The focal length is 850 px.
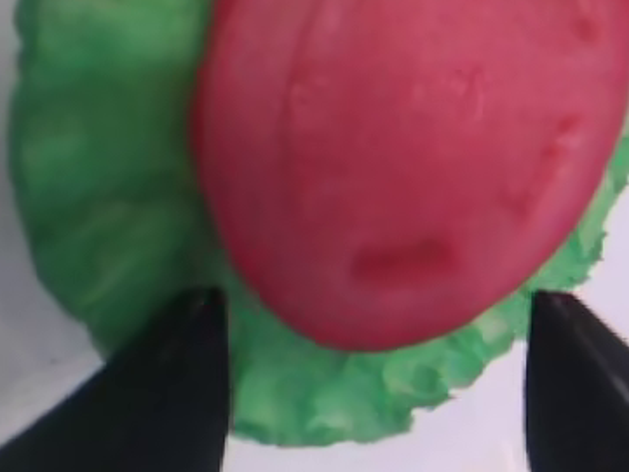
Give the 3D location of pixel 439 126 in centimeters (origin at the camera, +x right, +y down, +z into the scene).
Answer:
(1.8, -1.6, 12.4)

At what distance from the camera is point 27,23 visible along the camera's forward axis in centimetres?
9.9

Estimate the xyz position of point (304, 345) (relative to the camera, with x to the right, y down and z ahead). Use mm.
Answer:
(-2, 18, 146)

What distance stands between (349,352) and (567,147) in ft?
0.169

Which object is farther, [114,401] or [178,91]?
[178,91]

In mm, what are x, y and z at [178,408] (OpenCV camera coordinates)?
(-15, 19, 99)

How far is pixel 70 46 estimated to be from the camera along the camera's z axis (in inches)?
4.04

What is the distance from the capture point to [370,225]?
0.412 ft

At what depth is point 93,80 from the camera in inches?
4.17

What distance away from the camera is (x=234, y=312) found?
0.135m

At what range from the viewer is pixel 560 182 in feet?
0.463

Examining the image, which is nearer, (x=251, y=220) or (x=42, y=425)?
(x=42, y=425)

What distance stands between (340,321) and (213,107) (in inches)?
1.59

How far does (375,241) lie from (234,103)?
3.2 cm

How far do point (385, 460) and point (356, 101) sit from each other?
111 mm

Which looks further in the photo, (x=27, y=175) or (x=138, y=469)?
(x=27, y=175)

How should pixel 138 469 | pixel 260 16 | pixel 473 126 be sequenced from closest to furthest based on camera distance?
pixel 138 469, pixel 260 16, pixel 473 126

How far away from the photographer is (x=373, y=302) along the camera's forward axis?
0.132m

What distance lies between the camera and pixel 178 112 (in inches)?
4.49

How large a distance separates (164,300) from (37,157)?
0.097ft

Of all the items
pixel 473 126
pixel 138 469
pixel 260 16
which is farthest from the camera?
pixel 473 126

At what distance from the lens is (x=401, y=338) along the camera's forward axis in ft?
0.454

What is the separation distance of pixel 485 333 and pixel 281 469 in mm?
52
